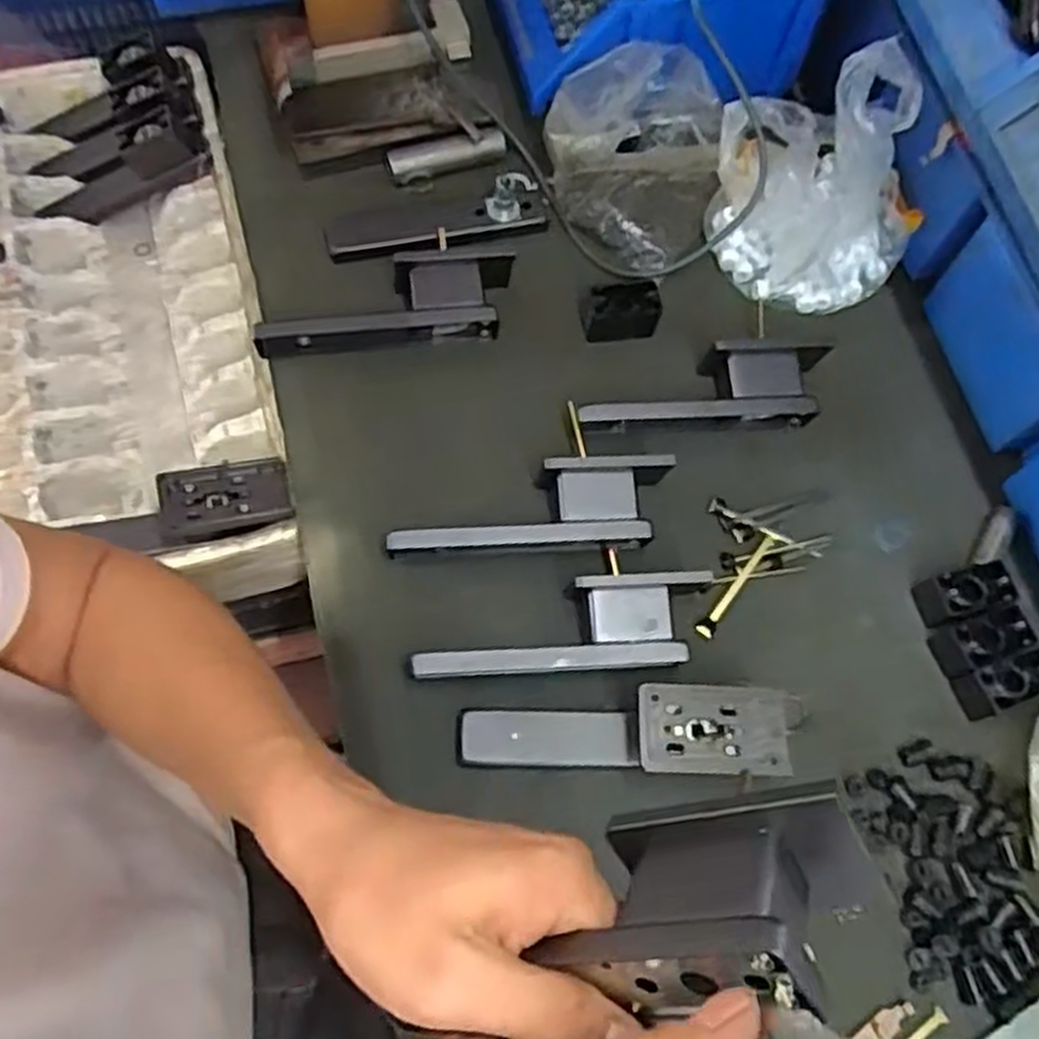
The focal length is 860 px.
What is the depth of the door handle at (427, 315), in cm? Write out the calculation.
Edge pixels: (253, 331), (496, 309)
Real size: about 17.2 cm
Size in the image = sqrt((496 - 253)^2 + (331 - 309)^2) = 244 px
Distance from the camera = focal length * real size / size in the image = 860 * 17.2 / 244 = 60.6 cm
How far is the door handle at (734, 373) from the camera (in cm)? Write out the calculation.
Edge pixels: (575, 408), (818, 403)
Real size: about 17.1 cm
Size in the image = sqrt((818 - 575)^2 + (408 - 403)^2) = 243 px
Distance from the camera = focal length * real size / size in the image = 860 * 17.1 / 243 = 60.5 cm
